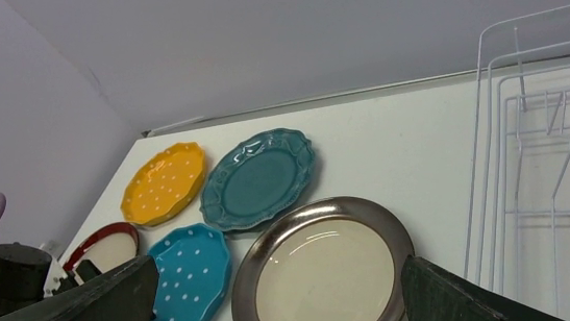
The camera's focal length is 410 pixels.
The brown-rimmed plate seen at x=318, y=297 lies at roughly 468 mm from the camera.
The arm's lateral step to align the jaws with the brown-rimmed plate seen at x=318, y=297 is 46 mm to the right.
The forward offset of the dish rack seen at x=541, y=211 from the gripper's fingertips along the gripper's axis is 185 mm.
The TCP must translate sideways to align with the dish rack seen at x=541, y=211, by 265 mm to the right.
